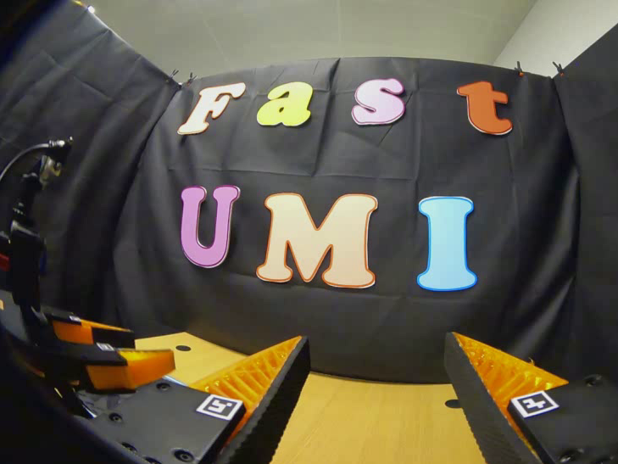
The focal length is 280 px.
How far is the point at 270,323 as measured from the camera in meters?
0.801

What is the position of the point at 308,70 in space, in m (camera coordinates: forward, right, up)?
(0.965, -0.049, 0.758)

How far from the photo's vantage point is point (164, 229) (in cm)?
94.9

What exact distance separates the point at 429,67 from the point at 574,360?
52.34 inches

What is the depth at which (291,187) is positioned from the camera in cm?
85.5

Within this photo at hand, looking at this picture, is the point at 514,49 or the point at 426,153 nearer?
the point at 426,153

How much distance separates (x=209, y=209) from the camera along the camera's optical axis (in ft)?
2.984

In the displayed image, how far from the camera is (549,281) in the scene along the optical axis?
577 millimetres

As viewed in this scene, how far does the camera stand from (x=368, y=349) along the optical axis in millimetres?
701

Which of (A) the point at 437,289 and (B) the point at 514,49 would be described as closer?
(A) the point at 437,289

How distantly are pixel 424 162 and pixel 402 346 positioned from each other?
0.634 metres

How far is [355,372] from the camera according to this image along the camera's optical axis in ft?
2.307

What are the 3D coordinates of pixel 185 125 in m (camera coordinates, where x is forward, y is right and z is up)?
(1.066, -0.599, 0.521)

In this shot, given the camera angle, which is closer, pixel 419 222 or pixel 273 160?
pixel 419 222

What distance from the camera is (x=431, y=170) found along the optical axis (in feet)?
2.462

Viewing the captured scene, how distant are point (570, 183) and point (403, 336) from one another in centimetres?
80.0

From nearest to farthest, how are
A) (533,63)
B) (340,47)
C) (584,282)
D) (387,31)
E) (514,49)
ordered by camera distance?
(584,282) < (533,63) < (514,49) < (387,31) < (340,47)

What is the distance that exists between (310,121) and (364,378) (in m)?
0.970

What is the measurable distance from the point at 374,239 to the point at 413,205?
0.163 m

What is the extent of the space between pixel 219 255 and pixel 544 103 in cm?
134.0

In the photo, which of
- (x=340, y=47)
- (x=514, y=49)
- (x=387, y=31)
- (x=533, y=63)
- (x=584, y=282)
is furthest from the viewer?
(x=340, y=47)

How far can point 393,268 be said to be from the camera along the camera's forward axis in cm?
72.7

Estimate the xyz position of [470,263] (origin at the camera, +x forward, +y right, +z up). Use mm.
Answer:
(666, 451, -109)
